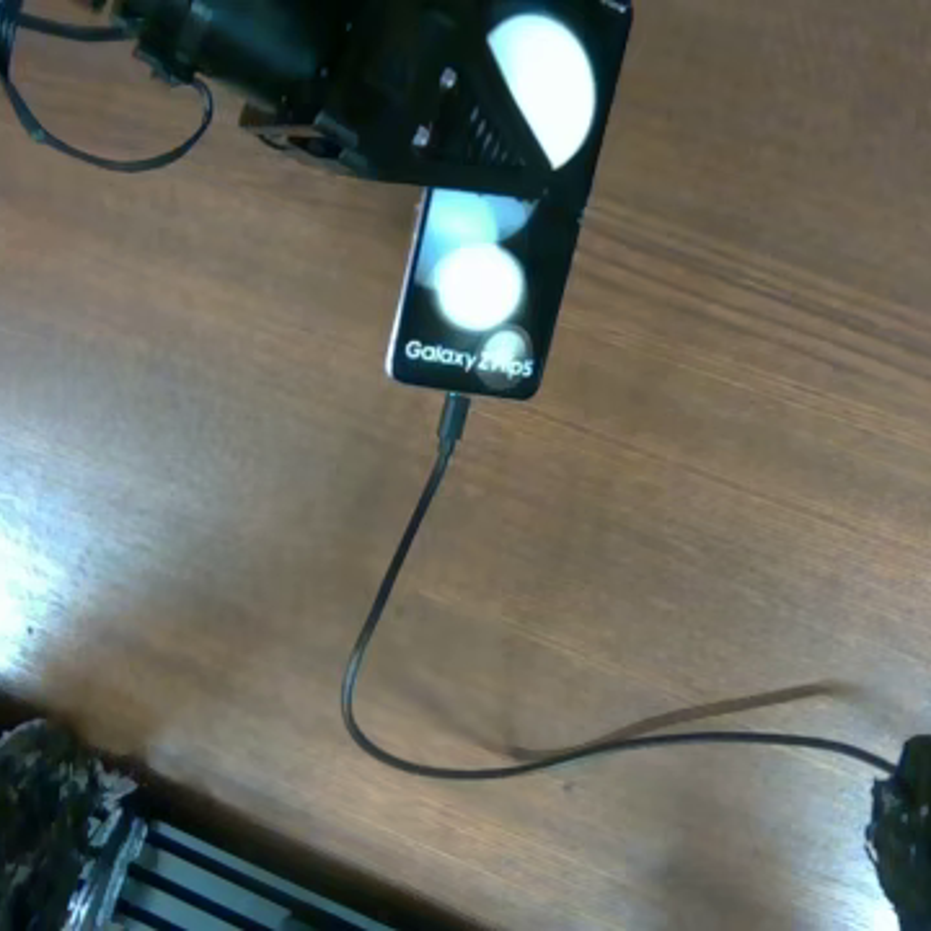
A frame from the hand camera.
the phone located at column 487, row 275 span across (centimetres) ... 6.3
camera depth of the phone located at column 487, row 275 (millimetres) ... 328
